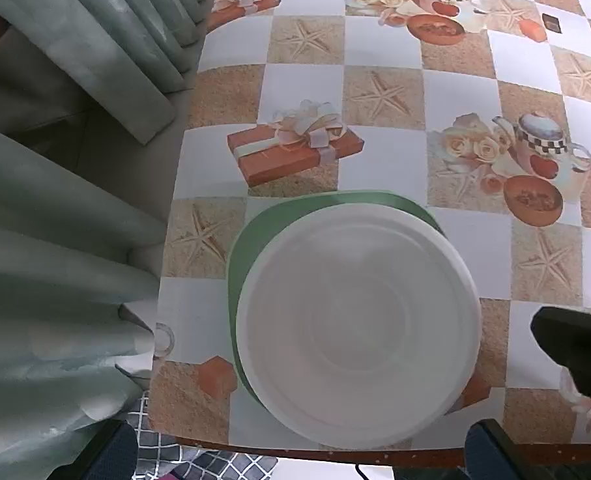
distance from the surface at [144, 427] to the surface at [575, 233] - 68.2 cm
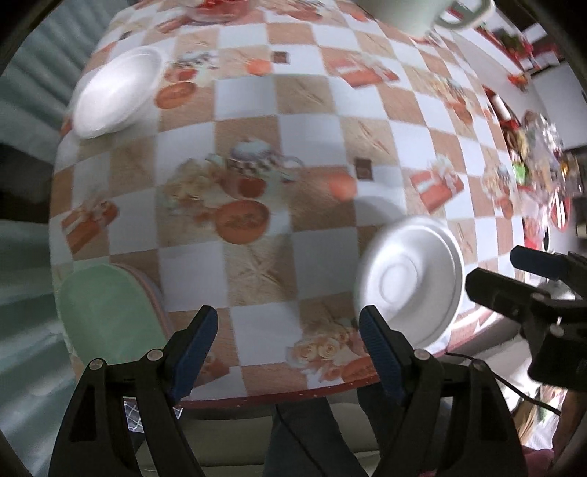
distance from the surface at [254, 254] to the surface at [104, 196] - 17.1 cm
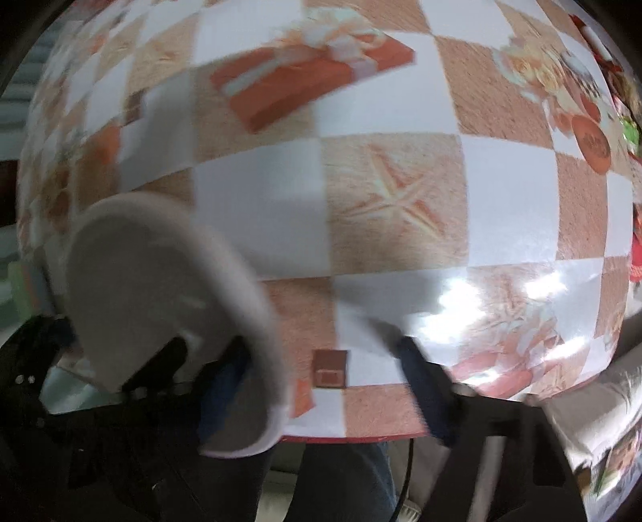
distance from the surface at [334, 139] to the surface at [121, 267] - 12.9 cm
